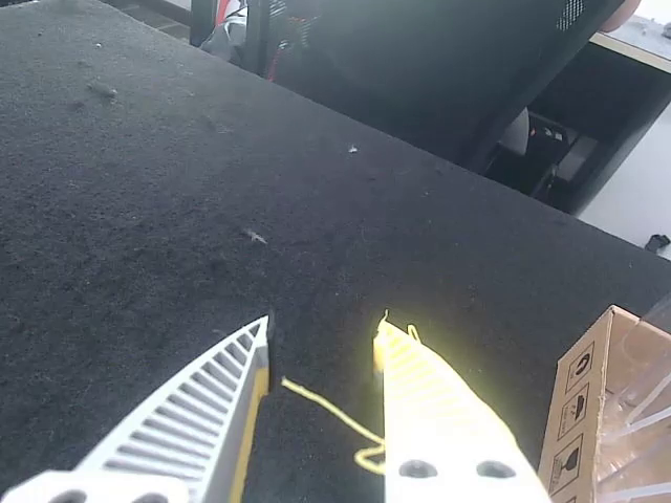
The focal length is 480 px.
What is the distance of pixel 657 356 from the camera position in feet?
0.780

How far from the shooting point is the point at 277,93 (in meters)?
0.449

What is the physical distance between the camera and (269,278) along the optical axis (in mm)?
275

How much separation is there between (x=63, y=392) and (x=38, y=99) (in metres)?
0.239

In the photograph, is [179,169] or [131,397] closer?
[131,397]

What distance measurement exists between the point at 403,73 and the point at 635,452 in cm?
47.0

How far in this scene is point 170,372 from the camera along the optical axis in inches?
8.52

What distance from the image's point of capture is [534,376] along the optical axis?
0.900 feet

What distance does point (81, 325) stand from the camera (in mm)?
222

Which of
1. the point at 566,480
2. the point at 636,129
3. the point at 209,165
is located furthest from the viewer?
the point at 636,129

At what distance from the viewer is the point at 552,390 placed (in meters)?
0.270

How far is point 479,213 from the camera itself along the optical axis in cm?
38.9

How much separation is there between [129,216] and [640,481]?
1.006 feet

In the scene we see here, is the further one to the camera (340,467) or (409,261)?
(409,261)

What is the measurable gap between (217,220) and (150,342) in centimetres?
9.6

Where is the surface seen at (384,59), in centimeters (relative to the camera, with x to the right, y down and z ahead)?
(7.4, -22.7, 58.4)

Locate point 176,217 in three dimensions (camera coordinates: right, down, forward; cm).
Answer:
(-9.0, -1.7, 29.1)

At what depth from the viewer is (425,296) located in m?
0.299

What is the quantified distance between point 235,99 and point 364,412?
11.78 inches

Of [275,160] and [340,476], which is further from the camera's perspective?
[275,160]

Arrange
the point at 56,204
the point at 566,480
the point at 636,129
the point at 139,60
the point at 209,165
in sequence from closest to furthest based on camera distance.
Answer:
the point at 566,480 < the point at 56,204 < the point at 209,165 < the point at 139,60 < the point at 636,129

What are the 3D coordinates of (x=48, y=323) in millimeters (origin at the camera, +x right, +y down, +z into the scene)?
(-126, 36, 219)

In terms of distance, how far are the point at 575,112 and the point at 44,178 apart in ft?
3.825
